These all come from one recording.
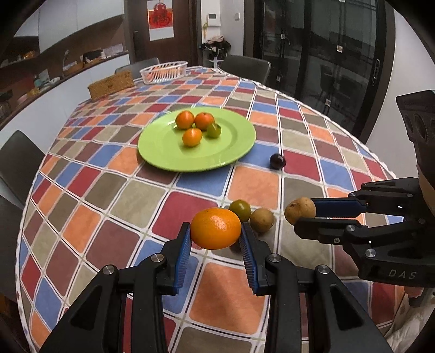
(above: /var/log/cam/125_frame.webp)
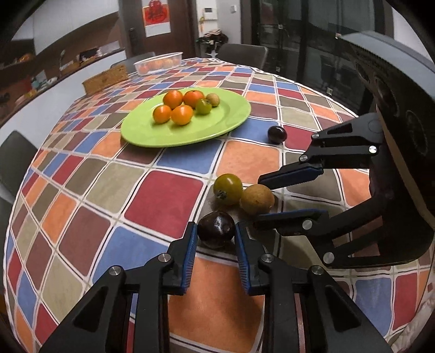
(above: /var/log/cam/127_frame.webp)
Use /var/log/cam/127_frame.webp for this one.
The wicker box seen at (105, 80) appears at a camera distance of 60 centimetres.
